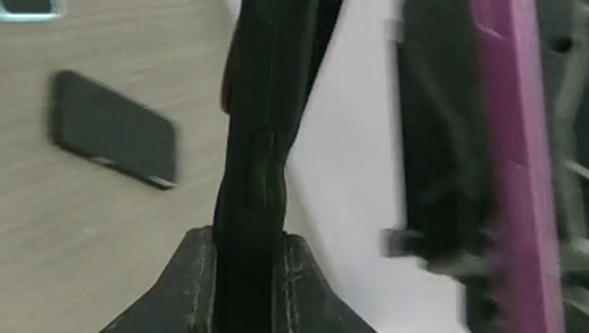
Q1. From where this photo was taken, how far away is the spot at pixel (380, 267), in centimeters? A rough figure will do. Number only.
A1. 93

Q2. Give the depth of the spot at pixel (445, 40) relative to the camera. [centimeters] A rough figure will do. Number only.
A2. 22

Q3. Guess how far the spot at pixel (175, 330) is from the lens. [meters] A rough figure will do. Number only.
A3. 0.09

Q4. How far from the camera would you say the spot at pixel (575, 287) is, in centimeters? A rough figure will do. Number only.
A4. 34

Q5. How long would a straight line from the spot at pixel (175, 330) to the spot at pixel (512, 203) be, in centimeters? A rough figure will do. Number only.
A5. 6

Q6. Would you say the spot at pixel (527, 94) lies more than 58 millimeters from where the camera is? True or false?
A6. True.

